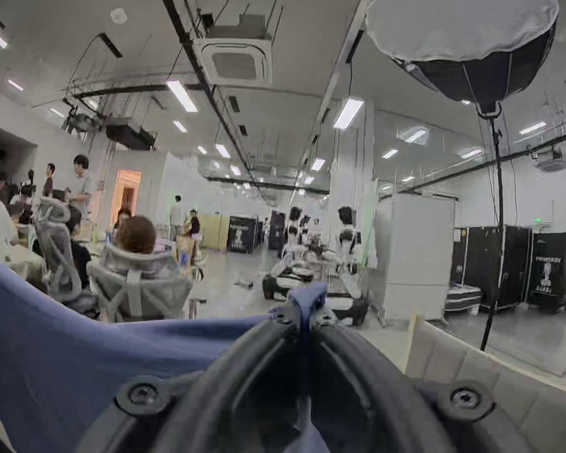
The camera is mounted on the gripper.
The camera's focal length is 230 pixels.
From the viewpoint of this shot, is the point at column 289, row 124 under 10 feet away? True or false?
Answer:
false
How far off is the point at column 279, row 24 from whoever took this picture (feet)? Leave out the unit.
Answer:
10.4
So how far away from us is the point at column 138, row 117 in this picture (feet)? Leave out the unit.
Answer:
18.9
Is the gap between the camera and the point at column 377, row 106 smaller than 40 feet? True or false?
Answer:
true
How far is the point at column 270, row 211 from the point at column 279, row 24 (feet)? Leave out the unit.
Answer:
17.9
Find the distance between the point at column 270, row 211 and the camera. [feet] Leave out the unit.
Answer:
24.6
